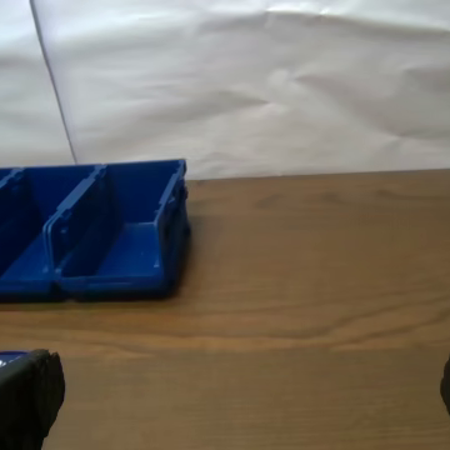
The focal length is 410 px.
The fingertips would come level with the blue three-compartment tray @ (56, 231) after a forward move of 9.1 in.
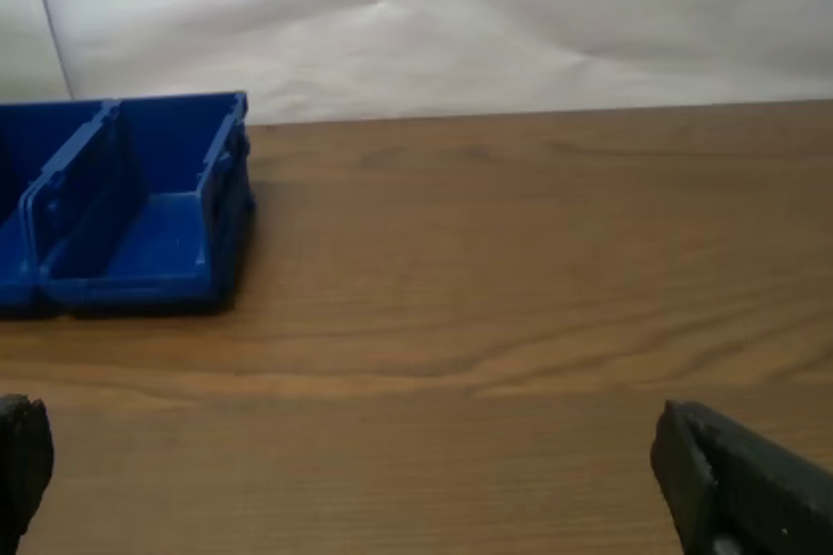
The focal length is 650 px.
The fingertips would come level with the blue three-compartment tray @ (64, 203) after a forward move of 9.8 in.
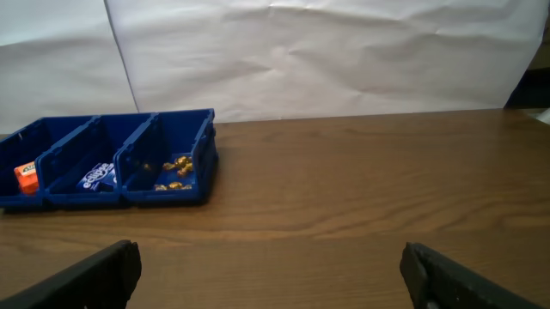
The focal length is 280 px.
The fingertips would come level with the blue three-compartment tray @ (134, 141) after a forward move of 10.1 in.
